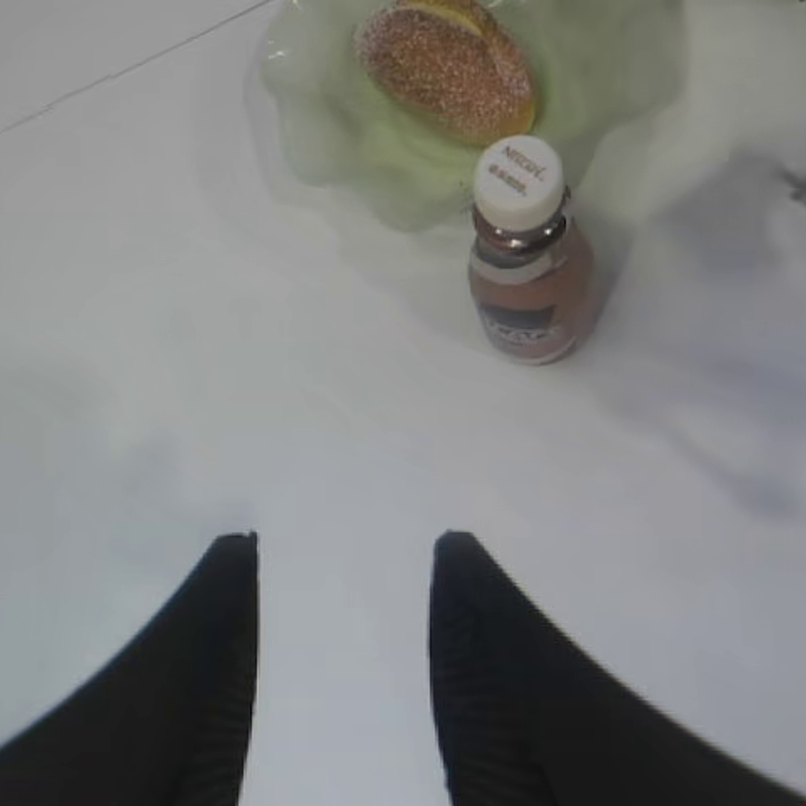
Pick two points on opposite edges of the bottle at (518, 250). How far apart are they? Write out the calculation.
Actual span ≈ 5.2 cm
Edges: (472, 250), (590, 250)
Span in the image = 590 - 472 = 118 px
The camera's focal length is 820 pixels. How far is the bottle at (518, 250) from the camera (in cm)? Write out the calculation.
Distance from the camera = focal length · actual span / span in the image = 820 · 5.2 / 118 = 36.1 cm
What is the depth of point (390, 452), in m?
0.45
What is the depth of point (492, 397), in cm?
44.3
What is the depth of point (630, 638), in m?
0.39
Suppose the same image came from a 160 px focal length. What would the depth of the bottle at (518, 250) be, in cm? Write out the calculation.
Distance from the camera = focal length · actual span / span in the image = 160 · 5.2 / 118 = 7.1 cm
